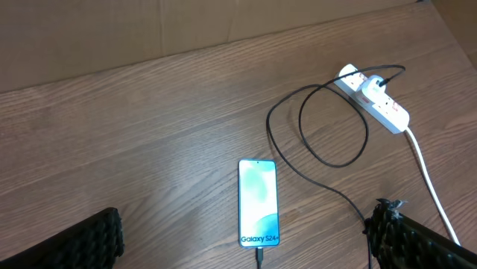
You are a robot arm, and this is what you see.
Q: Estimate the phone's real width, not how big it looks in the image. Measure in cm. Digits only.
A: 7.4
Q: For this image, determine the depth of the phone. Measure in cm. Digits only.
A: 44.5
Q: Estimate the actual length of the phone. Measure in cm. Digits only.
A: 15.6
